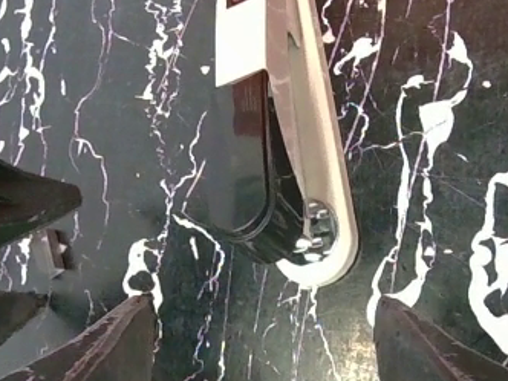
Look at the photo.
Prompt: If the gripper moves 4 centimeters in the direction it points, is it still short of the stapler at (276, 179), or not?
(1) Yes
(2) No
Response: 1

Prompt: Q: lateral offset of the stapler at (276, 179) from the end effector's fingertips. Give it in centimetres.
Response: Right by 0.3 centimeters.

